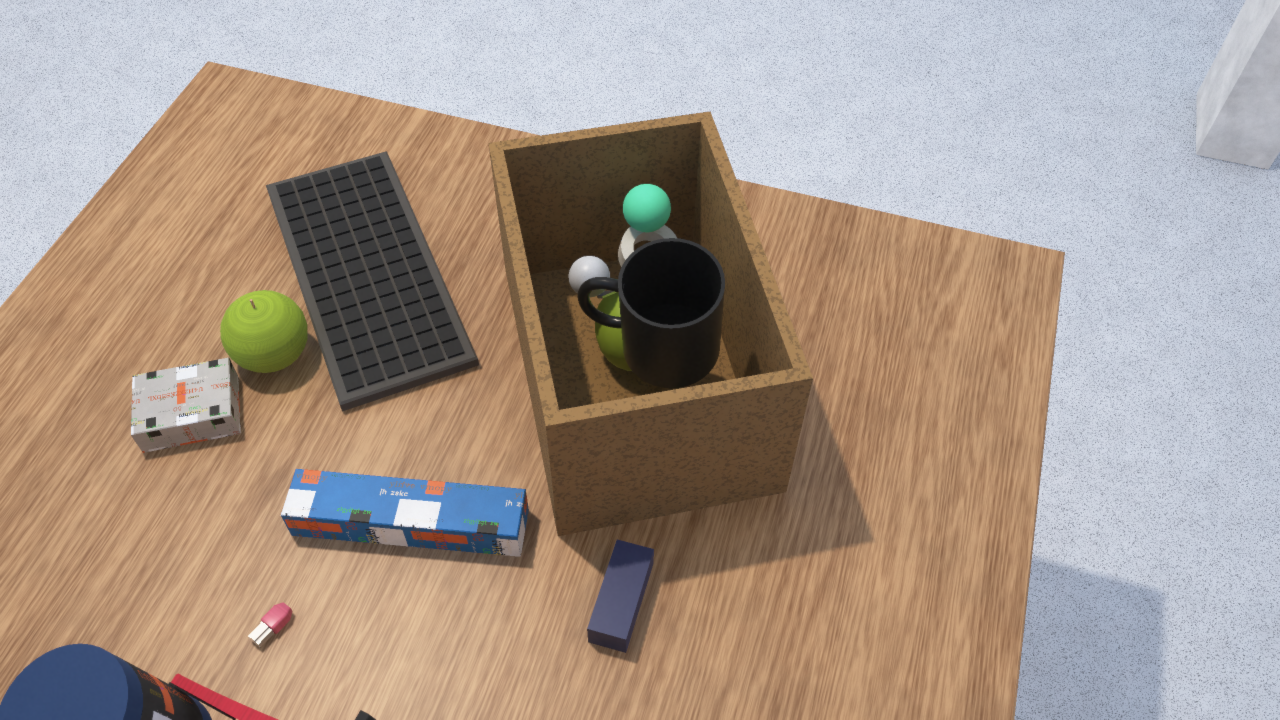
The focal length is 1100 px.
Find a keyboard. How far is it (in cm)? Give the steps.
Position in the image: (369, 281)
Endpoints: (304, 298), (432, 255)
Apparent size = √((432 − 304)² + (298 − 255)²) = 135 px
Physical size ≈ 12.9 cm
Depth = focal length × physical size ÷ apparent size = 1100 × 12.9 ÷ 135 = 105.1 cm
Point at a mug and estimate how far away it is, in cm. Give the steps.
Position in the image: (667, 298)
Endpoints: (628, 258), (714, 363)
Apparent size = √((714 − 628)² + (363 − 258)²) = 136 px
Physical size ≈ 11.4 cm
Depth = focal length × physical size ÷ apparent size = 1100 × 11.4 ÷ 136 = 92.2 cm
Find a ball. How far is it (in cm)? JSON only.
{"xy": [646, 208], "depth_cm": 96.3}
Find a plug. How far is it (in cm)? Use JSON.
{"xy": [271, 623], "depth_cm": 86.4}
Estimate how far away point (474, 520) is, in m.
0.892
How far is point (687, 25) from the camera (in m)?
2.350
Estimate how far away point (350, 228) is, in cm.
111.2
